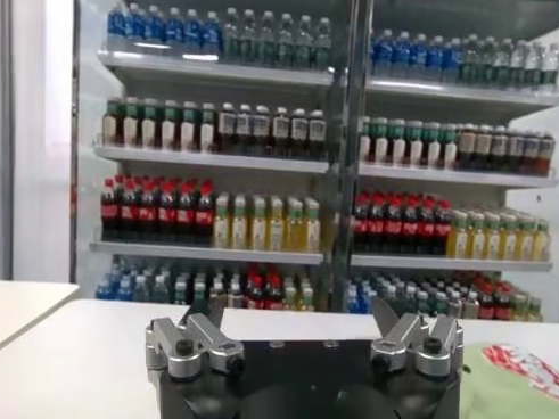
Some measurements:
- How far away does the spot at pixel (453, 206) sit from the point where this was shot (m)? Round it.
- 1.8 meters
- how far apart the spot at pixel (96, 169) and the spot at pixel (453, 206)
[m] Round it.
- 1.6 meters
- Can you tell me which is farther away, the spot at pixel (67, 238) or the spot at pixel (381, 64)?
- the spot at pixel (67, 238)
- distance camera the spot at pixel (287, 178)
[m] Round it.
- 1.8 meters
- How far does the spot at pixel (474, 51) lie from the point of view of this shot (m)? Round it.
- 1.6 meters
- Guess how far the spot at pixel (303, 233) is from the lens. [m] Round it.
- 1.5 meters
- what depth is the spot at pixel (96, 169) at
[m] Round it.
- 1.4 meters
